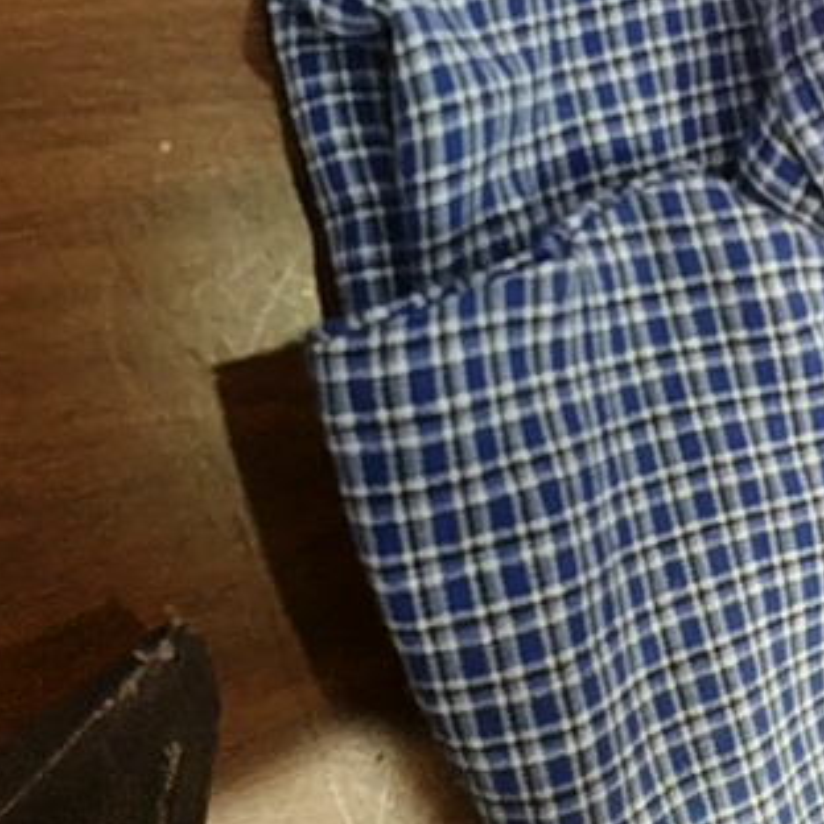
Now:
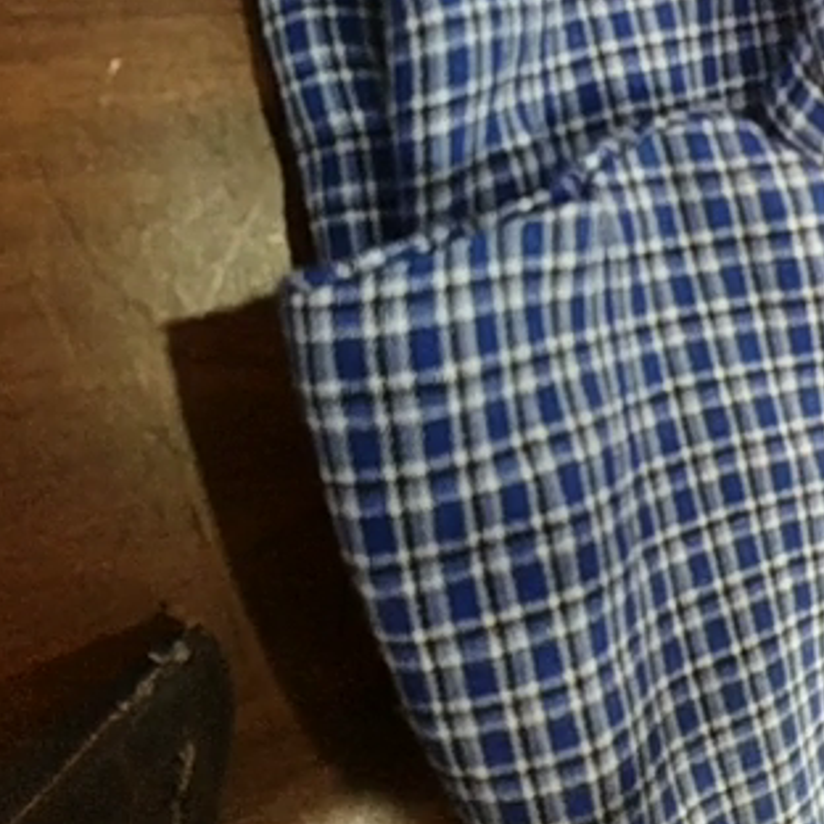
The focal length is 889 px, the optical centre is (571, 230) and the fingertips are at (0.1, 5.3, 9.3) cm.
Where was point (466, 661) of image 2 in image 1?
[461, 646]
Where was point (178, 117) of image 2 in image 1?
[221, 189]
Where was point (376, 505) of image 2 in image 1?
[385, 515]
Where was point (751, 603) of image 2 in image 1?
[723, 605]
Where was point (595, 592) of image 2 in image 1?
[573, 591]
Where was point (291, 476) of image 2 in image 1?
[326, 493]
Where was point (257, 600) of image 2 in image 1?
[294, 599]
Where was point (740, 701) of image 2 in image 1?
[714, 692]
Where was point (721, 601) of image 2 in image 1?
[695, 603]
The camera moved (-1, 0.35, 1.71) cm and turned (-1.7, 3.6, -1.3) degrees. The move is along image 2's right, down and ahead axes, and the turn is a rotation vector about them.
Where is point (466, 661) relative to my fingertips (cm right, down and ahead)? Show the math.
In image 1: (461, 646)
Lens distortion: noticeable, but triangulation still works here
With the camera's turn undone = (461, 646) rotated by (1.7, -3.6, 1.3) degrees = (396, 615)
Shift in x = 396 - 466 = -70 px
Pixels from centre = 396 - 571 = -175 px
Depth = (focal length * move right - pixels from centre * move ahead) / shift = (889 * (-1) - (-175) * 1.71) / (-70) = (-889 - (-299.25)) / (-70) = -589.75 / (-70) = 8.4 cm
Right of the camera ≈ -1.1 cm
Down from the camera ≈ 4.5 cm
From the fingertips = (right, down, depth) - fingertips = (-1.1, 4.5, 8.4) - (0.1, 5.3, 9.3) = (-1.2, -0.8, -0.9) cm
Between the fingers? maybe
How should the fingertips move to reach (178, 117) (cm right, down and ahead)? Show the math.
In image 1: (221, 189)
Lens distortion: too large to triangulate
Estimated depth ≈ 10.5 cm
Right of the camera ≈ -5.0 cm
Down from the camera ≈ -1.4 cm
From the fingertips = (right, down, depth) - fingertips = (-5.0, -1.4, 10.5) - (0.1, 5.3, 9.3) = (-5.1, -6.7, 1.2) cm
Between the fingers? no
